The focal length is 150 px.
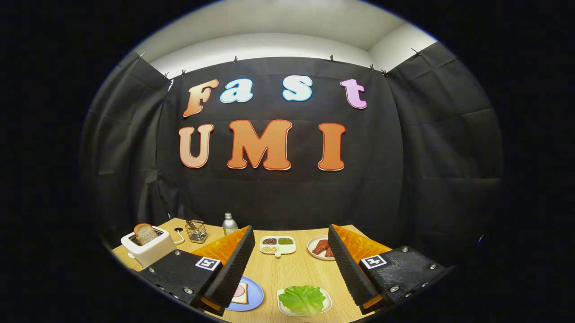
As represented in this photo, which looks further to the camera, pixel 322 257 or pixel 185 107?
pixel 185 107

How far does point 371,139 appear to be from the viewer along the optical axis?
824mm

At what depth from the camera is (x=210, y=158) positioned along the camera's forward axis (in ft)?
2.673

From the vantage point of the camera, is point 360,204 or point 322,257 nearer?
point 322,257

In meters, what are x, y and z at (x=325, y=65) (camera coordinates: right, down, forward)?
(0.245, -0.852, 0.795)

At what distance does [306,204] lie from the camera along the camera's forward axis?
32.45 inches

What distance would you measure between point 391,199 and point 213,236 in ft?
3.646

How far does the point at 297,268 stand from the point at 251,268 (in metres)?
0.166

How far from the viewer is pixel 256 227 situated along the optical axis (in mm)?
826

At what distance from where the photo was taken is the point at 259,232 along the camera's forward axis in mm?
700

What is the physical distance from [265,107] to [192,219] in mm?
1051

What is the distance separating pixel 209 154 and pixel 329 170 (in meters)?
0.739

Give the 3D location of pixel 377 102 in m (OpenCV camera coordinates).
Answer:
(0.612, -0.529, 0.822)

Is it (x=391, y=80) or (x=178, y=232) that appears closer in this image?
(x=178, y=232)

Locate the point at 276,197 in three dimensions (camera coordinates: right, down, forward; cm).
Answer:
(-8.7, 19.4, 82.0)

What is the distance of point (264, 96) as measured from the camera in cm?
79.5

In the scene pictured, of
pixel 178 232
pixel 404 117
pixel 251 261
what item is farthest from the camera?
pixel 404 117

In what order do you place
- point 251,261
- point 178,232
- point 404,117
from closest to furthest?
point 251,261, point 178,232, point 404,117

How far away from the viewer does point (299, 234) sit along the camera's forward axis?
692 mm

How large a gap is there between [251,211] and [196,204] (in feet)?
1.404

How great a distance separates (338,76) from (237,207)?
1.206m

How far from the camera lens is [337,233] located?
0.120 meters

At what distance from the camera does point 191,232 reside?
489 mm
